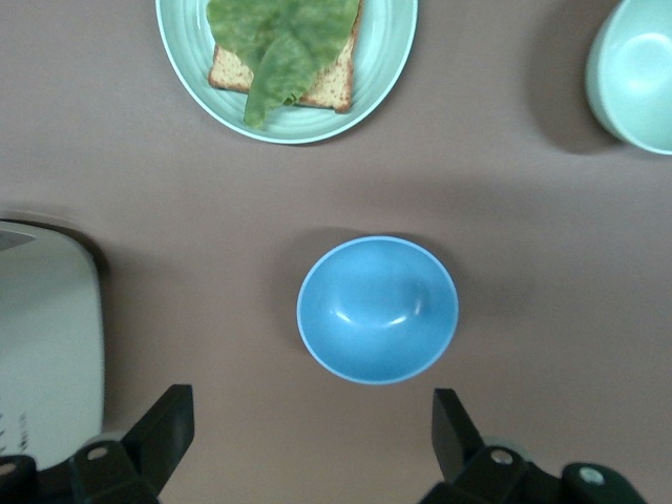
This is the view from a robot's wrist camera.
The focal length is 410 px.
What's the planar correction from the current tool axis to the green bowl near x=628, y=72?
In the gripper's own frame, pointing the fingers straight at the green bowl near x=628, y=72 calls for a shift of 24.6 centimetres to the right and 19.7 centimetres up.
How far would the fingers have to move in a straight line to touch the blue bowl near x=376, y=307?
Close to 23.5 centimetres.
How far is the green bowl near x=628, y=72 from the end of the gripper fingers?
The fingertips are 36.5 centimetres from the green bowl near x=628, y=72.
